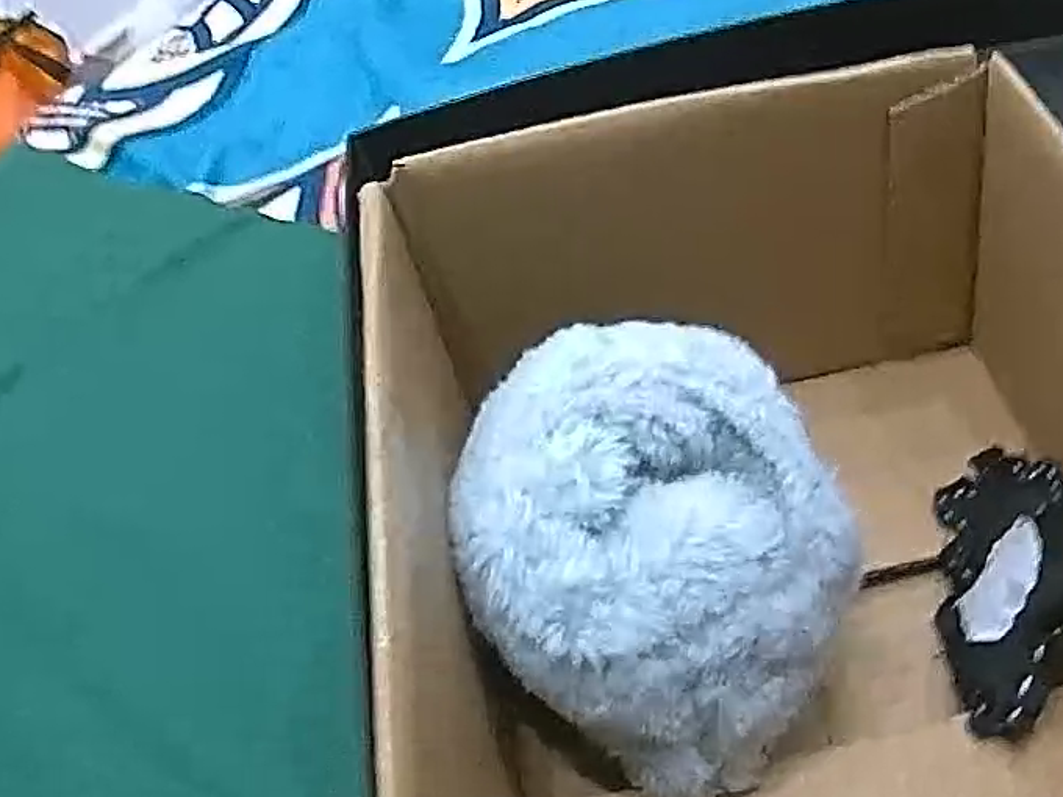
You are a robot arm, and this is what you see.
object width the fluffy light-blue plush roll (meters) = 0.087
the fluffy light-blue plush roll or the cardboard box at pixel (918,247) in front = fluffy light-blue plush roll
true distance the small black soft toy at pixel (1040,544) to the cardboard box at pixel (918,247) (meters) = 0.091
